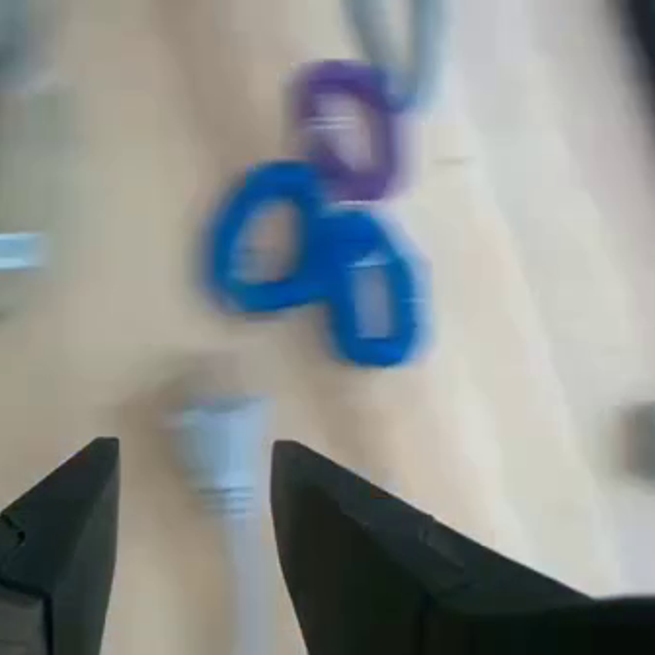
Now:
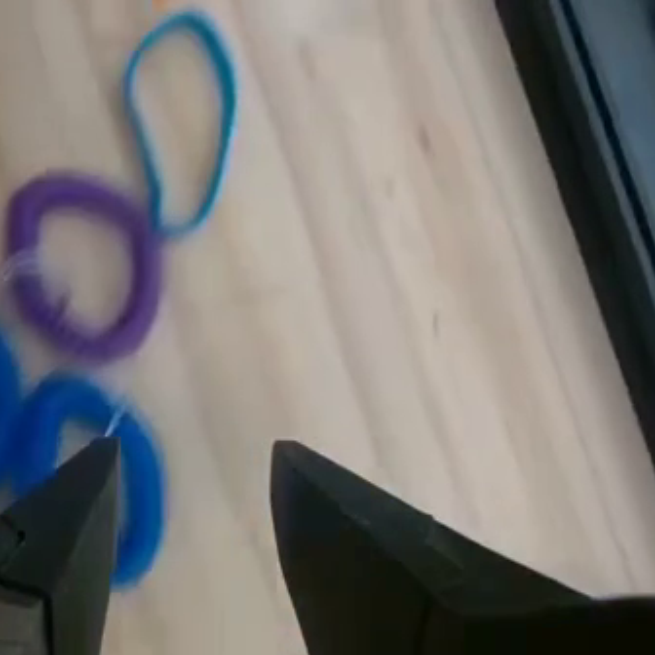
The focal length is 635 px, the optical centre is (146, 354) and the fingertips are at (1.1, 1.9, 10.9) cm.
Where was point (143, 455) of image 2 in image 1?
[405, 271]
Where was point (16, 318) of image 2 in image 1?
[313, 171]
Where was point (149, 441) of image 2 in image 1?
[407, 262]
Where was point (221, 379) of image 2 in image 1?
[441, 226]
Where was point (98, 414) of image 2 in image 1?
[374, 243]
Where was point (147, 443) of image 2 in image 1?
[406, 264]
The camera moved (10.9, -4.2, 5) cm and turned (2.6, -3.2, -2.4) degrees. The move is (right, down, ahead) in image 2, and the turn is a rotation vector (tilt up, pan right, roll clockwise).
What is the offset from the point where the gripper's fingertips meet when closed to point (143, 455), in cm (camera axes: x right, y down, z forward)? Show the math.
In image 1: (405, 271)
Lens distortion: small
Corrected for the turn = (405, 271) rotated by (-2.6, 3.2, 2.4) degrees = (449, 310)
Shift in x = 449 − 143 = 306 px
Pixels from centre = 449 − 146 = 303 px
Depth = (focal length × move right − pixels from centre × move ahead) / shift = (635 × 10.9 − 303 × 5) / 306 = (6921.5 − 1515) / 306 = 5406.5 / 306 = 17.7 cm
Right of the camera = (x − centre x) × depth / focal length = (143 − 146) × 17.7 / 635 = -0.1 cm
Down from the camera = (y − centre y) × depth / focal length = (455 − 354) × 17.7 / 635 = 2.8 cm
From the fingertips = (right, down, depth) − fingertips = (-0.1, 2.8, 17.7) − (1.1, 1.9, 10.9) = (-1.2, 0.9, 6.8) cm
Would the fingertips close on that exact spot? no
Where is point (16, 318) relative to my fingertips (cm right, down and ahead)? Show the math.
In image 1: (313, 171)
Lens distortion: small
Corrected for the turn = (313, 171) rotated by (-2.6, 3.2, 2.4) degrees = (356, 207)
Shift in x = 356 − 16 = 340 px
Pixels from centre = 356 − 146 = 210 px
Depth = (focal length × move right − pixels from centre × move ahead) / shift = (635 × 10.9 − 210 × 5) / 340 = (6921.5 − 1050) / 340 = 5871.5 / 340 = 17.3 cm
Right of the camera = (x − centre x) × depth / focal length = (16 − 146) × 17.3 / 635 = -3.5 cm
Down from the camera = (y − centre y) × depth / focal length = (318 − 354) × 17.3 / 635 = -1.0 cm
From the fingertips = (right, down, depth) − fingertips = (-3.5, -1.0, 17.3) − (1.1, 1.9, 10.9) = (-4.6, -2.9, 6.4) cm
Would the fingertips close on that exact spot? no
